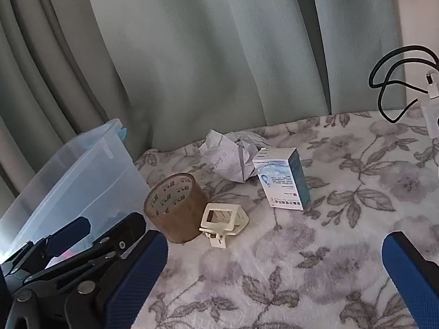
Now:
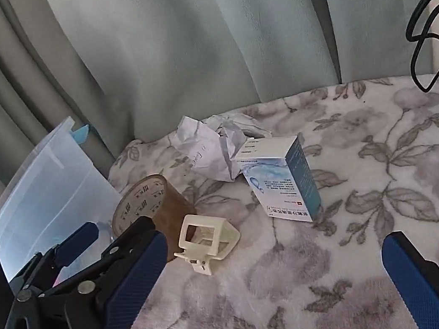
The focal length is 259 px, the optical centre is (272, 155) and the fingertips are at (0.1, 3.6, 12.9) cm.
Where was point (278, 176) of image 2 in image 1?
[282, 173]
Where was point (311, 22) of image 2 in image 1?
[311, 67]
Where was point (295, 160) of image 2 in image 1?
[294, 163]
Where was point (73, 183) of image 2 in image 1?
[115, 172]
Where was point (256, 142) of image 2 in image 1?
[268, 150]
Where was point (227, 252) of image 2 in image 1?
[239, 230]
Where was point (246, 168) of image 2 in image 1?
[260, 168]
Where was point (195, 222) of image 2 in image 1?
[216, 207]
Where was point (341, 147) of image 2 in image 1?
[327, 161]
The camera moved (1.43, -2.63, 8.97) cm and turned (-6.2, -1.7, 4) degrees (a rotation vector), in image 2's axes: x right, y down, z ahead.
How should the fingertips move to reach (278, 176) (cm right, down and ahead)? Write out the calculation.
In image 1: (282, 173)
Lens distortion: small
Without the rotation = (282, 173) rotated by (6.2, 1.7, -4) degrees = (290, 144)
Disparity in y = 144 - 176 = -32 px
Pixels from centre = 144 - 155 = -11 px
Depth = (focal length · move down - pixels from centre · move ahead) / disparity = (259 · (-2.63) - (-11) · 8.97) / (-32) = (-681.17 - (-98.67)) / (-32) = -582.5 / (-32) = 18.2 cm
Right of the camera = (x - centre x) · depth / focal length = (278 - 272) · 18.2 / 259 = 0.4 cm
Down from the camera = (y - centre y) · depth / focal length = (176 - 155) · 18.2 / 259 = 1.5 cm
From the fingertips = (right, down, depth) - fingertips = (0.4, 1.5, 18.2) - (0.1, 3.6, 12.9) = (0.3, -2.1, 5.3) cm
If I closed now, would that point be between the fingertips? no
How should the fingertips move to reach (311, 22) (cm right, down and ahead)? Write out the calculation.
In image 1: (311, 67)
Lens distortion: too large to triangulate
Depth by eye ≈ 24.8 cm
Right of the camera ≈ 4.2 cm
Down from the camera ≈ -14.3 cm
From the fingertips = (right, down, depth) - fingertips = (4.2, -14.3, 24.8) - (0.1, 3.6, 12.9) = (4.1, -17.9, 11.9) cm
If I closed now, would that point be between the fingertips? no
